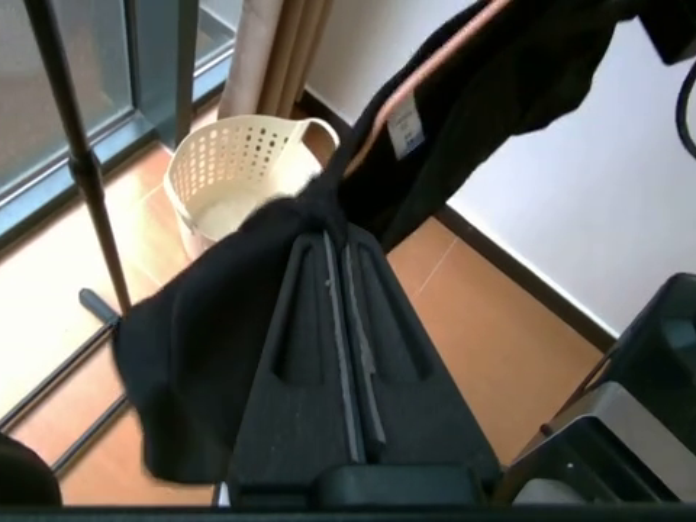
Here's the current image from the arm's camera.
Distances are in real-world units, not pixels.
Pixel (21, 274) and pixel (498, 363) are 1.4 meters apart.
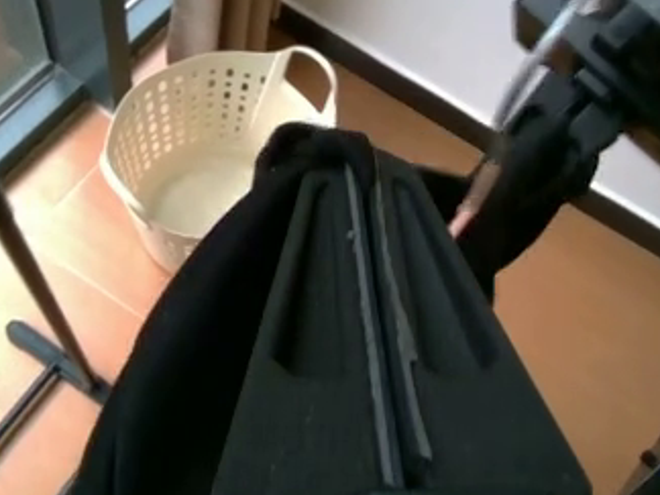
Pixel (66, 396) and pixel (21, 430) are 0.1 meters apart.
